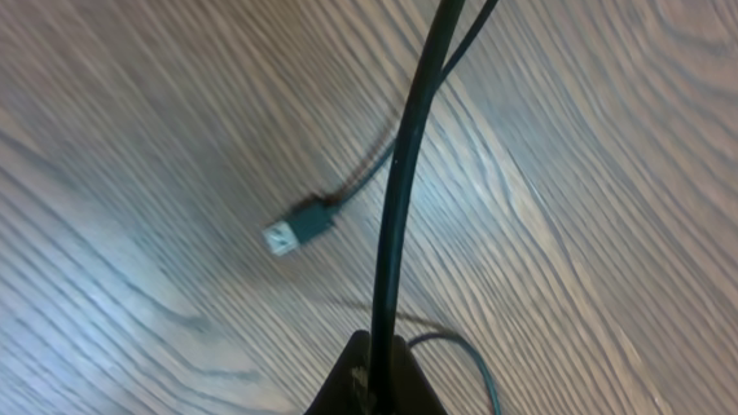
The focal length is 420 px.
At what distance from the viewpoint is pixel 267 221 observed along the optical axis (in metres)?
0.194

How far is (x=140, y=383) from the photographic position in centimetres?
20.4

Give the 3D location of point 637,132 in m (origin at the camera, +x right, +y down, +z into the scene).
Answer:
(0.135, -0.038, 0.204)

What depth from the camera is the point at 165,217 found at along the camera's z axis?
0.618 ft

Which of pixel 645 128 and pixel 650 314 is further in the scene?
pixel 650 314

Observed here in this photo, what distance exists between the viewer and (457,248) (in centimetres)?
20.7

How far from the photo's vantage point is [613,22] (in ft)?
0.628

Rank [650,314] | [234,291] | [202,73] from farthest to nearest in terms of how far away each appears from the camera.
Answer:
[650,314]
[234,291]
[202,73]

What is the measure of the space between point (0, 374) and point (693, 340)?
35.8 cm

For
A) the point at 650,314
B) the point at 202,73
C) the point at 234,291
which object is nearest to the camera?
the point at 202,73

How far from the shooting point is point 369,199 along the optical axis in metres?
0.197

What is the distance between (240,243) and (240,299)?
27mm

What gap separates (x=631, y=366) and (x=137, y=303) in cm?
26.4

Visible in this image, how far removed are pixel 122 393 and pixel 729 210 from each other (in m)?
0.327

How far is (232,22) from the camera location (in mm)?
174

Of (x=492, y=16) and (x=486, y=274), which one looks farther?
(x=486, y=274)

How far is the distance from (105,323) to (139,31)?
130 mm

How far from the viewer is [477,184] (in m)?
0.201

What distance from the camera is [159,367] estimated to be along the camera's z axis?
20.3cm

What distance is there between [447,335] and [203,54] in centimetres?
17.4

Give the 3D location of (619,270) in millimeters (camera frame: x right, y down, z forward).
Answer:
(135, 34, 220)

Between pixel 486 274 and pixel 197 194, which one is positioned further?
pixel 486 274

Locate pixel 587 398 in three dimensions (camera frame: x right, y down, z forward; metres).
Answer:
(0.125, 0.110, 0.236)
